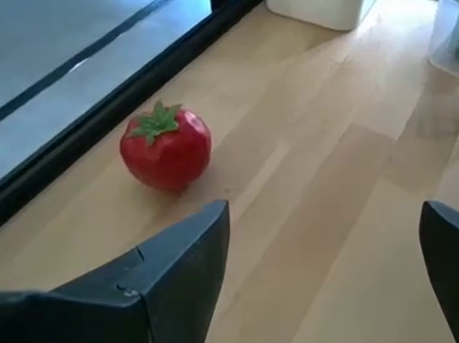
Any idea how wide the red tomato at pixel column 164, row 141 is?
Around 66 millimeters across.
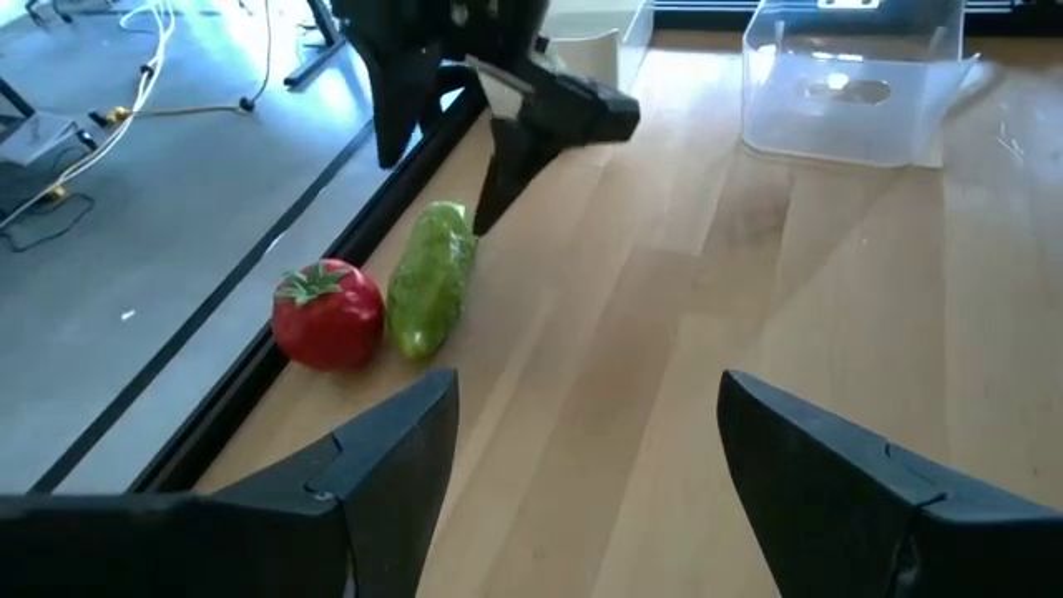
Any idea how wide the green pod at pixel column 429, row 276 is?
Around 47 millimeters across.
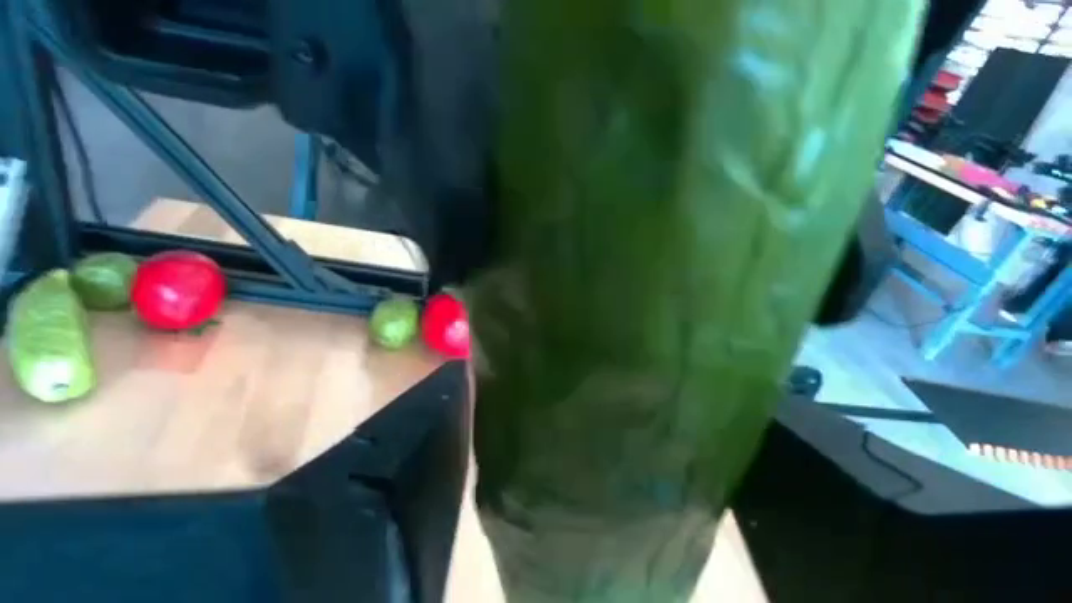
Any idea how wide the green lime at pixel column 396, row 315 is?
Around 43 millimeters across.
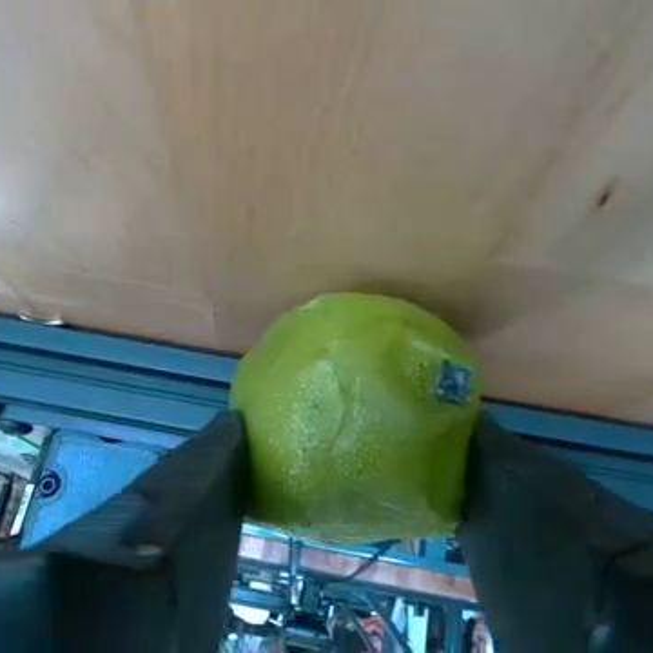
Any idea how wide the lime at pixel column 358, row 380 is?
Around 41 millimeters across.
